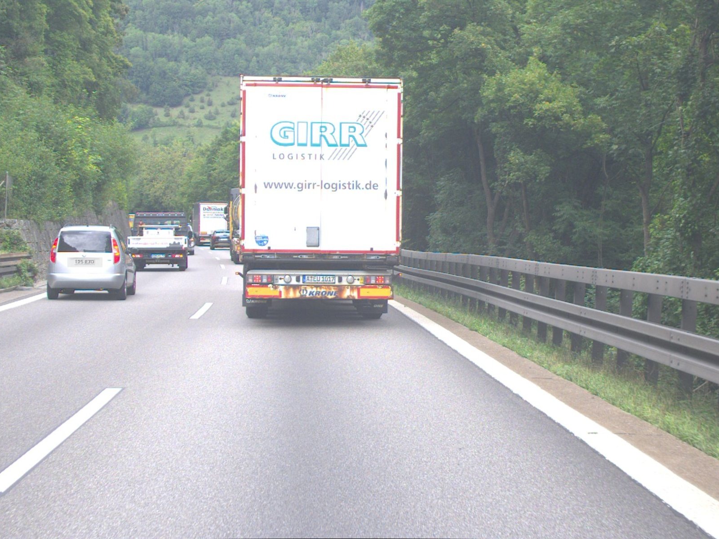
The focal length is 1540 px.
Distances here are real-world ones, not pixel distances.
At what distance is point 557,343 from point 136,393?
830 cm

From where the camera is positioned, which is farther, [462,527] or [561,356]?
[561,356]

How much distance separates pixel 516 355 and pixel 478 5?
3051 cm

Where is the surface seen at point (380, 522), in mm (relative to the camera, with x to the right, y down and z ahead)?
(108, 1302, 7998)

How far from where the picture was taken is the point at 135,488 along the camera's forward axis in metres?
9.02

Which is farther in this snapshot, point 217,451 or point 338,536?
point 217,451

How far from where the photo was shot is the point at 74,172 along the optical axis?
51387 mm

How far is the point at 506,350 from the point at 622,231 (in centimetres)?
2443

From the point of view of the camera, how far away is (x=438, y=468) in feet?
32.3

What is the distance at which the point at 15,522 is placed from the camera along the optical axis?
797 cm

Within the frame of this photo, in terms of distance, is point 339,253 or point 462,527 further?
point 339,253

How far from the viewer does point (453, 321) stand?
2638 centimetres

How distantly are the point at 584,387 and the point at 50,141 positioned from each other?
33341mm

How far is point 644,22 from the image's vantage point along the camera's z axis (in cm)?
3389

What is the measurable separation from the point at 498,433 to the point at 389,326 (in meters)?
12.7

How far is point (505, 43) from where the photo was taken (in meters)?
46.4

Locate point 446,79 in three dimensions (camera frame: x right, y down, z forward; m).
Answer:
(3.11, -6.70, 54.76)

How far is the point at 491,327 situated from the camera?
78.4 feet

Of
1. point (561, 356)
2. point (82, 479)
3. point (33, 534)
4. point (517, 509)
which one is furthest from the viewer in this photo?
point (561, 356)

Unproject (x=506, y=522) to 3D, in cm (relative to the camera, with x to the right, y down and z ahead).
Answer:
(77, 132, 807)

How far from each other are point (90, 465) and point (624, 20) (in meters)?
31.5

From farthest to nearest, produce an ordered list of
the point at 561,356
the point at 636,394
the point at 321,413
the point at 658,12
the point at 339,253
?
the point at 658,12 > the point at 339,253 > the point at 561,356 > the point at 636,394 > the point at 321,413

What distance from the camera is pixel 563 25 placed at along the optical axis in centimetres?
3712
